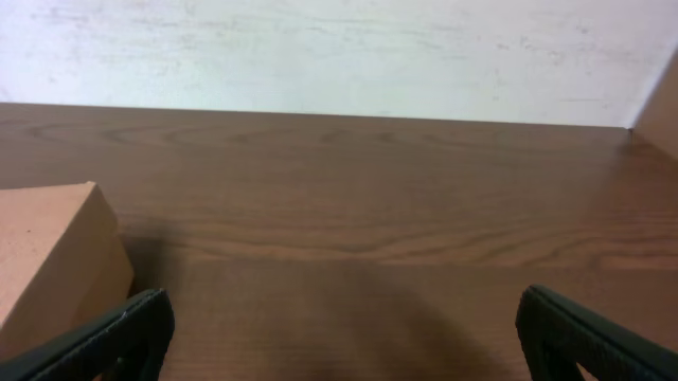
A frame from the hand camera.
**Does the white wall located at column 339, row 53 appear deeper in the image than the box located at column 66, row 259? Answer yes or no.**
Yes.

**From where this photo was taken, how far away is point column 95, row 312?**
Somewhere near 0.234m.

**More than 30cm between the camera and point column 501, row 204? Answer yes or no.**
Yes.

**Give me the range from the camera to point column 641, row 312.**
It's 0.296m away.

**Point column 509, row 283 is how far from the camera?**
Looks like 0.316m.

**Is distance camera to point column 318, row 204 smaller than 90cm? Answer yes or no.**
Yes.

